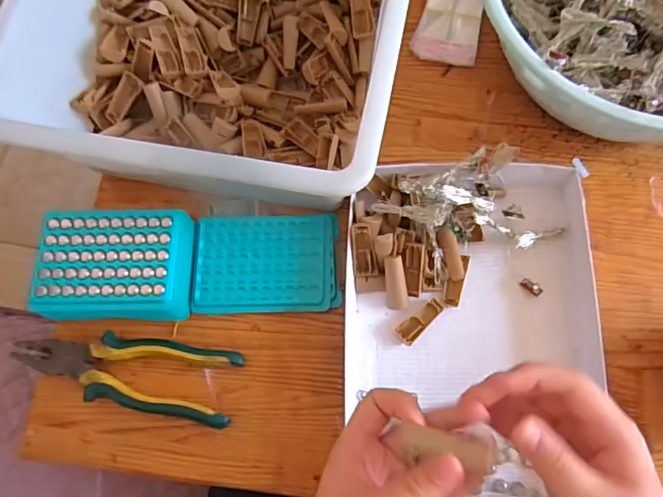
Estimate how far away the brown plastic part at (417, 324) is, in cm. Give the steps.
Opposite edges: (400, 340), (439, 300)
True span across the view ≈ 5.1 cm
Apparent span = sqrt((439 - 400)^2 + (340 - 300)^2) = 56 px
Focal length ≈ 490 px
Distance = focal length * true span / apparent span = 490 * 5.1 / 56 = 44.6 cm
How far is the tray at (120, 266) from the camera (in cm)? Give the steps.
Opposite edges: (33, 266), (193, 264)
True span across the view ≈ 14.7 cm
Apparent span = sqrt((193 - 33)^2 + (266 - 264)^2) = 160 px
Distance = focal length * true span / apparent span = 490 * 14.7 / 160 = 45.0 cm
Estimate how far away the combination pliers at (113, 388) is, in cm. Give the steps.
Opposite edges: (12, 351), (243, 364)
True span across the view ≈ 20.5 cm
Apparent span = sqrt((243 - 12)^2 + (364 - 351)^2) = 231 px
Distance = focal length * true span / apparent span = 490 * 20.5 / 231 = 43.5 cm
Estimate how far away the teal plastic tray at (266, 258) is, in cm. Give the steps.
Opposite edges: (194, 266), (336, 262)
True span across the view ≈ 13.6 cm
Apparent span = sqrt((336 - 194)^2 + (266 - 262)^2) = 142 px
Distance = focal length * true span / apparent span = 490 * 13.6 / 142 = 46.9 cm
